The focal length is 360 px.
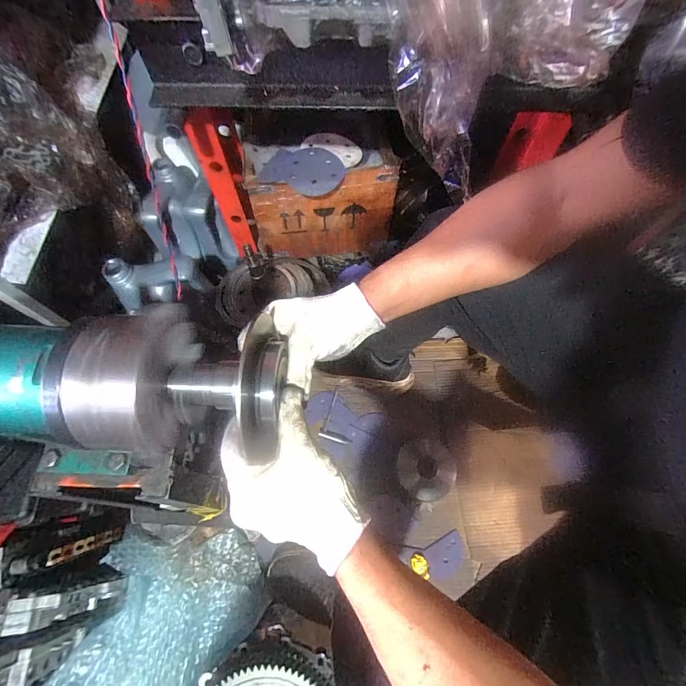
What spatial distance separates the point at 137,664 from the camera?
627mm

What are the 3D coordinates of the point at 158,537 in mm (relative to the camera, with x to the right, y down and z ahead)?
(-357, 377, 688)

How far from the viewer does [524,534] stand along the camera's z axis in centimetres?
75.1

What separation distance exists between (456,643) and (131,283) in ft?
2.507

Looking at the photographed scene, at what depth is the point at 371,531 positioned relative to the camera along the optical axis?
0.285 meters

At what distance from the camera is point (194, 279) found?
27.88 inches

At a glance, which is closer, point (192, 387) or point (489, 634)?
point (489, 634)

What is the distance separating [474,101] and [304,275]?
1.569 feet

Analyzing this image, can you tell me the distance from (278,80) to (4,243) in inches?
18.28

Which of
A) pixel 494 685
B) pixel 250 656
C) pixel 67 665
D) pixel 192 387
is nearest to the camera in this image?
pixel 494 685

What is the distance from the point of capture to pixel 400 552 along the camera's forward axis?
0.732 metres

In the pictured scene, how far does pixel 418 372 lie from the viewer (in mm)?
882

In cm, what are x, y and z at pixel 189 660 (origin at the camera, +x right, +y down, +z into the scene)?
(-27.2, 56.1, 62.9)

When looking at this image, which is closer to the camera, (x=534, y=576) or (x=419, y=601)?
(x=419, y=601)

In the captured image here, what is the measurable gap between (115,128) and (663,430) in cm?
98.6

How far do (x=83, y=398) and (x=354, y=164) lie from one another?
58.5 centimetres

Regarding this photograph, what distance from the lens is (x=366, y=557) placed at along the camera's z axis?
270 mm

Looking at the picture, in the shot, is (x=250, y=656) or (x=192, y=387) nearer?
(x=192, y=387)

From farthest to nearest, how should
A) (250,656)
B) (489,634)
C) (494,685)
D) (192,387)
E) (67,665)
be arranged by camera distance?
(67,665) > (250,656) > (192,387) > (489,634) > (494,685)

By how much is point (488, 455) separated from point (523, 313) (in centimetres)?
49.3

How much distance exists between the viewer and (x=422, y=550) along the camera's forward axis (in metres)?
0.739

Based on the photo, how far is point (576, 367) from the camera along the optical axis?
400mm

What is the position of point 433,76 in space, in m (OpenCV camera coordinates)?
(0.091, -0.268, 0.358)
